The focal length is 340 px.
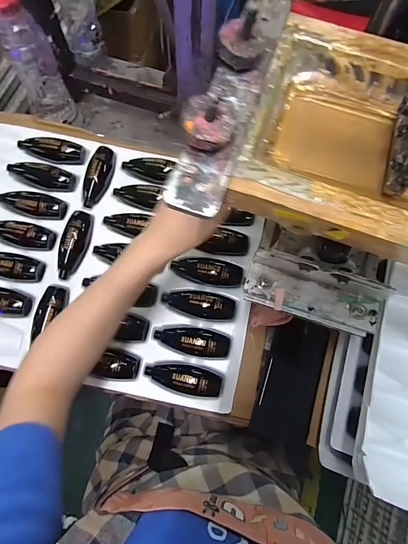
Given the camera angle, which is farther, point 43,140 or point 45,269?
point 43,140

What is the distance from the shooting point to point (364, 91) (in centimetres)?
25.5

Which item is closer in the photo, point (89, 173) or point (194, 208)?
point (194, 208)

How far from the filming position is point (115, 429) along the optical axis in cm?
63.2

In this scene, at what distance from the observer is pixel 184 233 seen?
0.316 m

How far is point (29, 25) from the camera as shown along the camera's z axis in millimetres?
471

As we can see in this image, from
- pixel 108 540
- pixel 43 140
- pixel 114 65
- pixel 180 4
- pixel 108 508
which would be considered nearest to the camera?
pixel 108 540

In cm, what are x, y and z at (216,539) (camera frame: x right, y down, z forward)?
(1.0, 19.7, 24.9)

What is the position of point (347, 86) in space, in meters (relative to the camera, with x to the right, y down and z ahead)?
(0.109, -0.141, 0.257)

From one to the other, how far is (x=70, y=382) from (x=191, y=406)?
0.179m

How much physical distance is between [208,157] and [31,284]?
1.261 feet

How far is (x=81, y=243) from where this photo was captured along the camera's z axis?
50.0 cm

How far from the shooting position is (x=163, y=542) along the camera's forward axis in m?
0.238

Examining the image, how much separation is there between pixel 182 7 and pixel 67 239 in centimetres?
32.7

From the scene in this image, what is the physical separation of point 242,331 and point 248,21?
13.77 inches

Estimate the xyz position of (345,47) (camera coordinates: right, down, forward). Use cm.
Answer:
(10.3, -16.4, 24.7)

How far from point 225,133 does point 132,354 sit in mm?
345

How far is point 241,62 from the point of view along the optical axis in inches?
8.67

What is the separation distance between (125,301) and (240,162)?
0.638 ft

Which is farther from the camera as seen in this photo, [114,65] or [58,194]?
[114,65]

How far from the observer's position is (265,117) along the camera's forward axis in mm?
230

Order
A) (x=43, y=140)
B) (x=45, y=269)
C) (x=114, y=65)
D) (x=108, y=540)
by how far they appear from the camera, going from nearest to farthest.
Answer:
(x=108, y=540)
(x=45, y=269)
(x=43, y=140)
(x=114, y=65)

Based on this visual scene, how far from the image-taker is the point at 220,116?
7.83 inches
